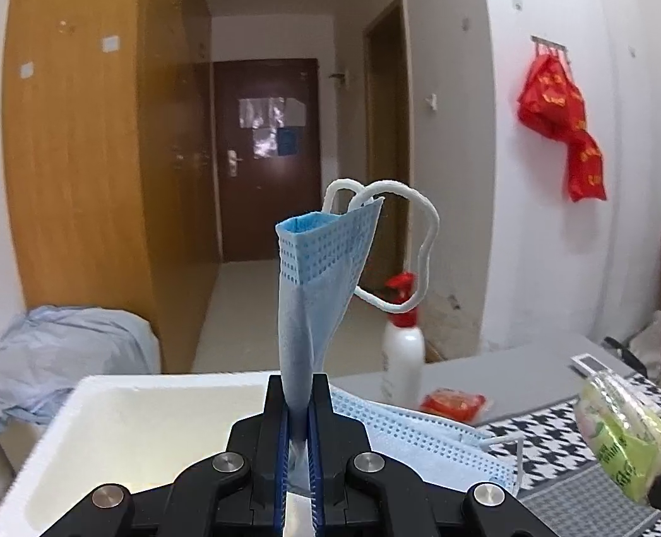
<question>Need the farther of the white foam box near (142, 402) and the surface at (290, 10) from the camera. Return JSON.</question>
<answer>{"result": "surface at (290, 10)"}</answer>
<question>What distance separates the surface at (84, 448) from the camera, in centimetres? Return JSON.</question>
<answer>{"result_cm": 21}</answer>
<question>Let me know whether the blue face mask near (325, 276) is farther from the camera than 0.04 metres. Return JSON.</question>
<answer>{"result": true}</answer>
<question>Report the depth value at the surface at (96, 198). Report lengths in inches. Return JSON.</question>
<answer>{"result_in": 46}</answer>
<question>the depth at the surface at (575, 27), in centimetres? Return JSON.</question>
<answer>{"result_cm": 121}</answer>
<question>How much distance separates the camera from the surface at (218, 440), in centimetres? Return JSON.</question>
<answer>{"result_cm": 27}</answer>
